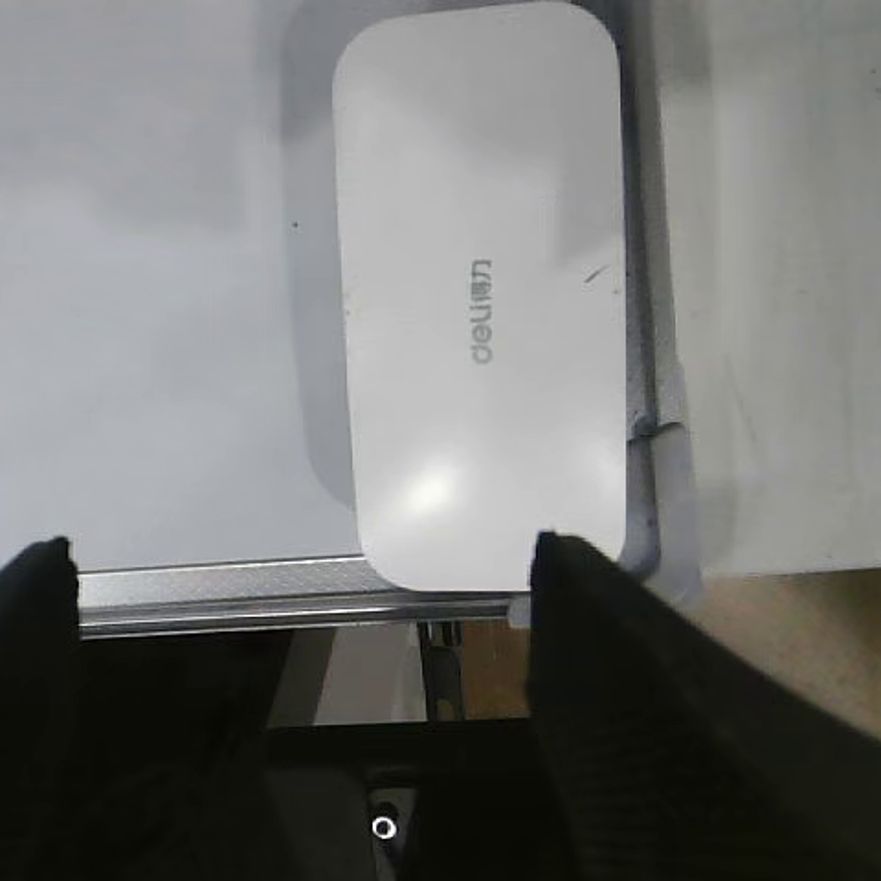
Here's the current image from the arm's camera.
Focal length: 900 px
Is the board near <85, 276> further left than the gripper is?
yes
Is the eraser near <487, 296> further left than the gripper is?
no
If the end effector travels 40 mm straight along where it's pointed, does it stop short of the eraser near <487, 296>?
yes
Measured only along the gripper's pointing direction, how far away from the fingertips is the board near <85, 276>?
The approach depth from the fingertips to the board near <85, 276> is about 15.1 cm.
